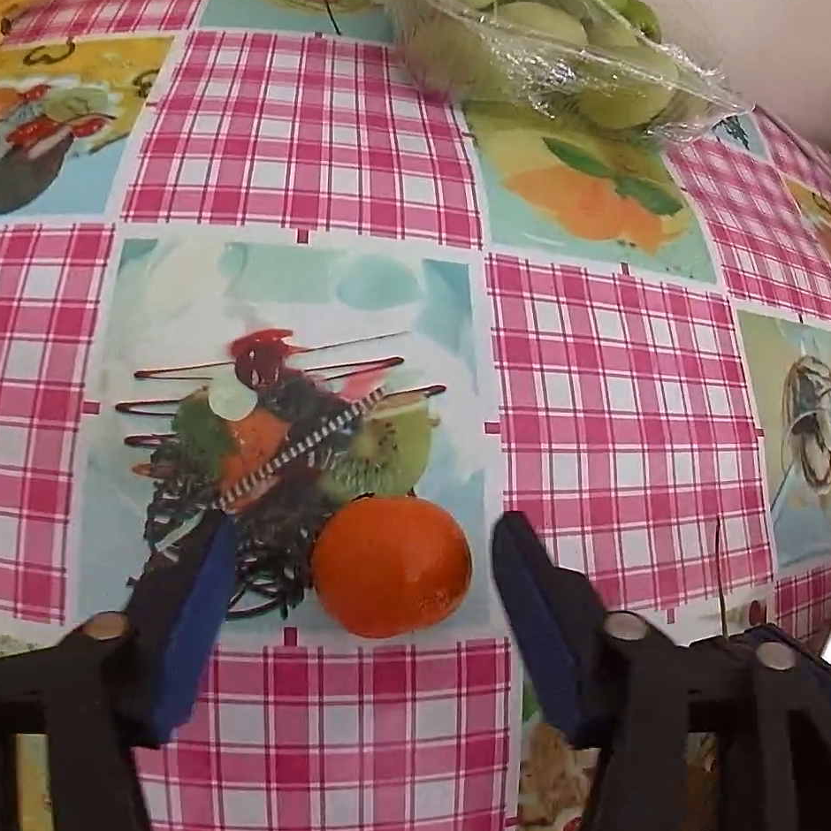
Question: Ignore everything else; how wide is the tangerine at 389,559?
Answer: Looks like 3.6 centimeters.

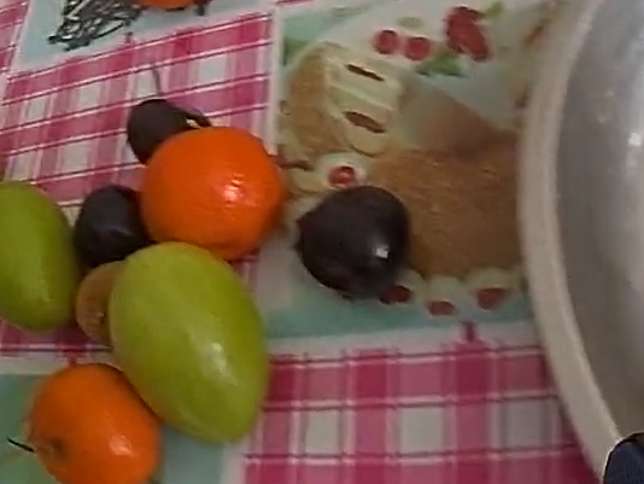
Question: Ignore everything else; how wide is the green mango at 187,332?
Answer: Looks like 3.7 centimeters.

